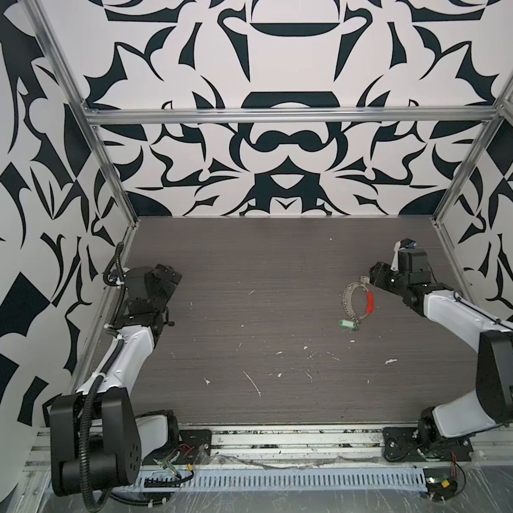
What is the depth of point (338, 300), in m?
1.005
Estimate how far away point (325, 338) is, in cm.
92.9
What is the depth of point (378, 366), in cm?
87.6
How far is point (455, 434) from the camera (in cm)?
61.1
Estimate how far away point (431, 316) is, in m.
0.645
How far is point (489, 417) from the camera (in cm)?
48.0
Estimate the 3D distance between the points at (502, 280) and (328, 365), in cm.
56.5
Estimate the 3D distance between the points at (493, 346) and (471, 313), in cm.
10.5
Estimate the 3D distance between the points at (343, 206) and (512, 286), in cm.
59.2
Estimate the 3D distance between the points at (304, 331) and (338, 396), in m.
0.197
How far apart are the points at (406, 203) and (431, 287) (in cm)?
63.5
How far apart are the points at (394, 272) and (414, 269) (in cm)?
11.1
